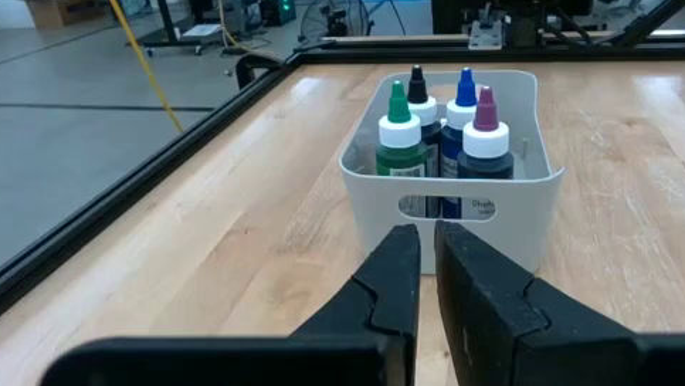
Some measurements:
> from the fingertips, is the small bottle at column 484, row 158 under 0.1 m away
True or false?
False.
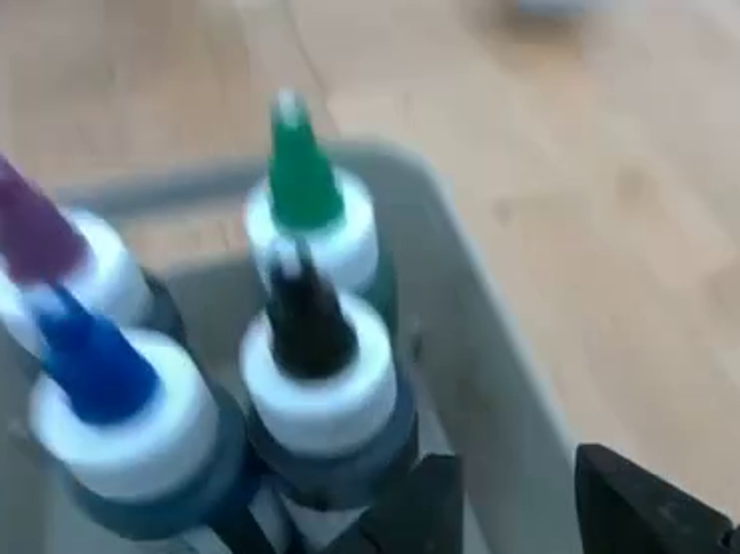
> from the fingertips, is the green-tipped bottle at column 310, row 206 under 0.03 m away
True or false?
False.
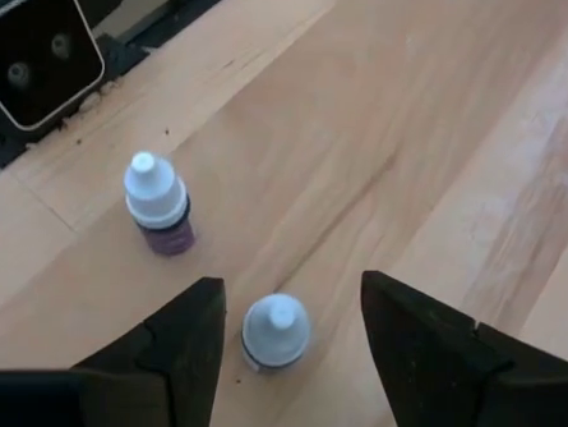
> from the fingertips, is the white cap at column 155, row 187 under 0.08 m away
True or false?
True.
